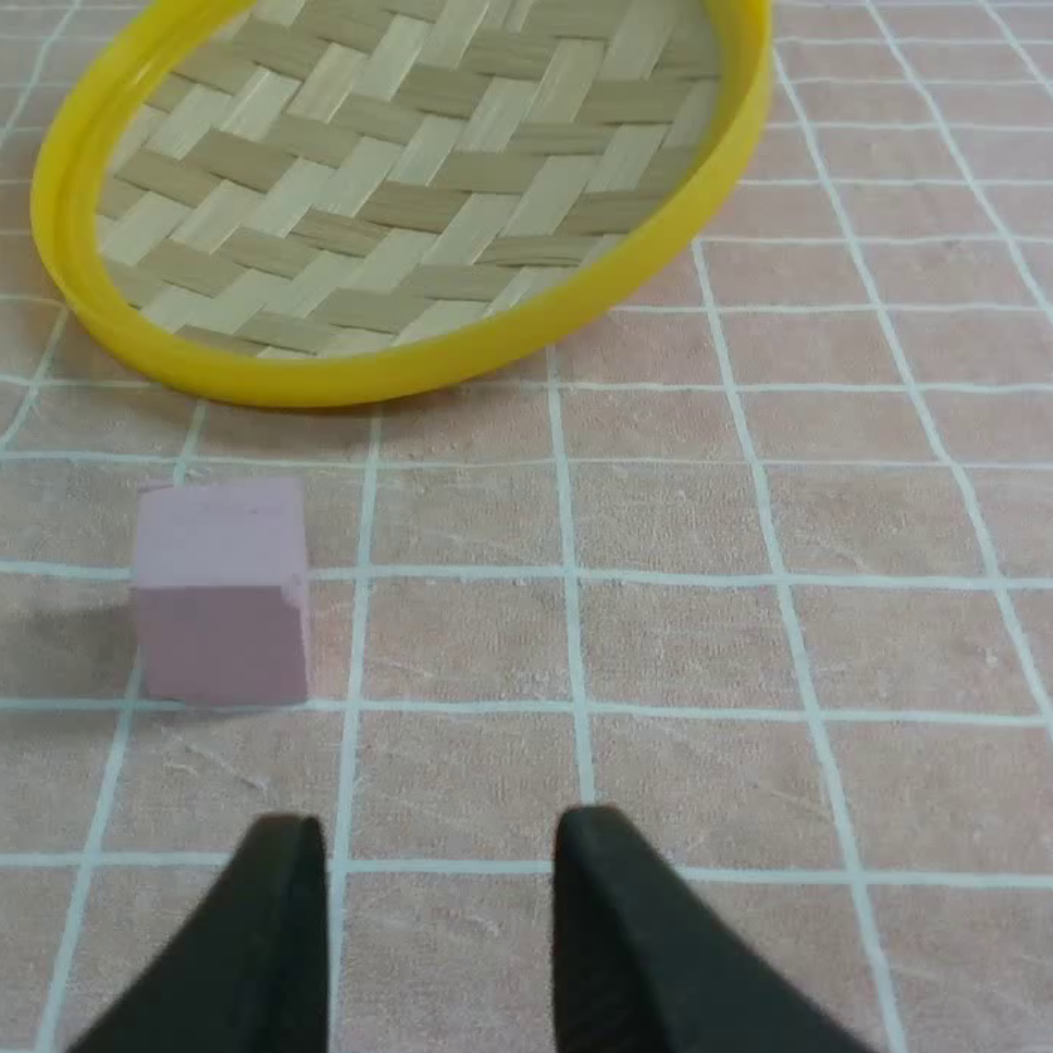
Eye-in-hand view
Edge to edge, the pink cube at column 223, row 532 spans 3 centimetres.
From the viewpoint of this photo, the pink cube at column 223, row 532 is 28 centimetres away.
